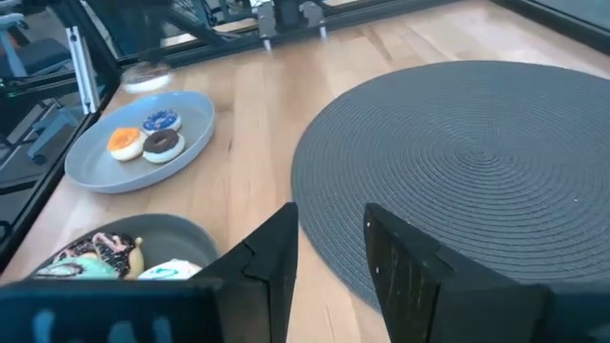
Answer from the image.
The along-axis distance from the fingertips to the light grey plate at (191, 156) works out to 25 cm.
The sideways correction needed to align the end effector with the light grey plate is 14 cm to the left.
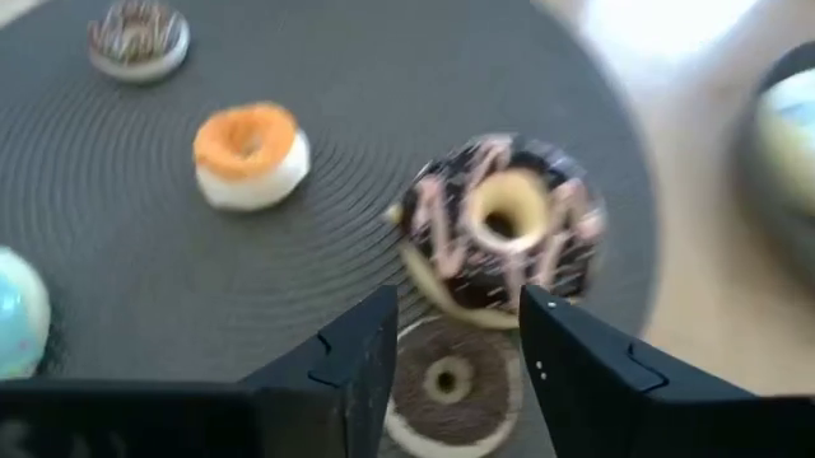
The along-axis distance from the fingertips to the chocolate-sprinkled donut at (501, 238) works out to 5 cm.
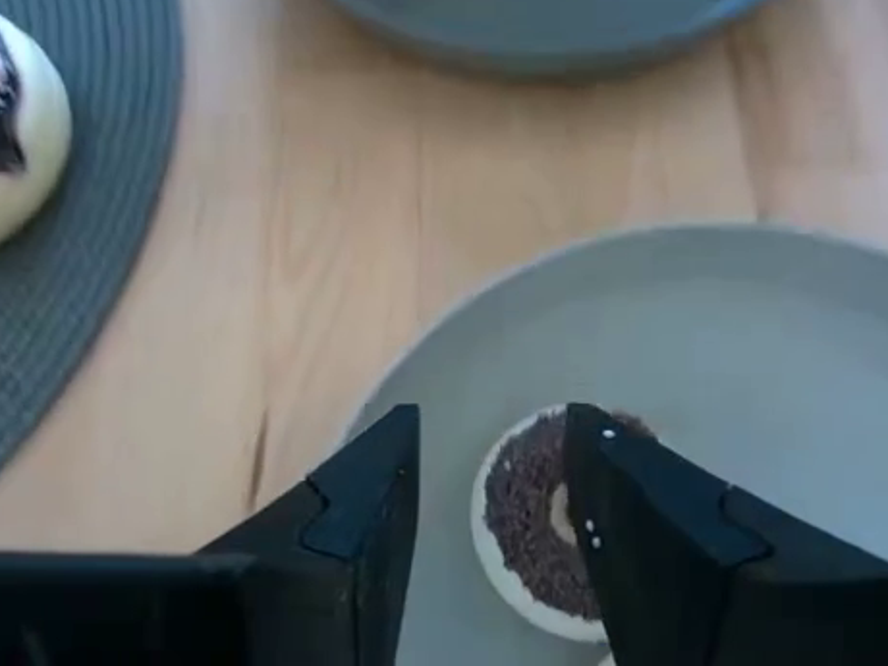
The along-axis distance from the fingertips to the chocolate-sprinkled donut at (543, 547) works out to 1 cm.
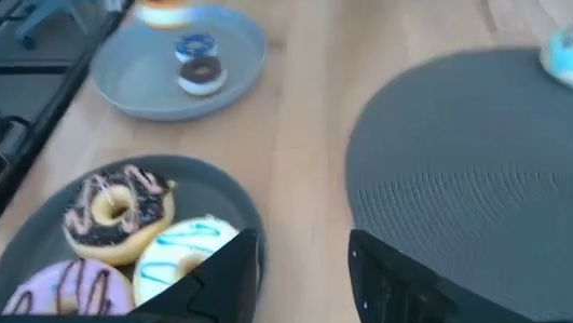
The along-axis distance from the fingertips to the purple mini donut at (194, 46) works out to 32 cm.
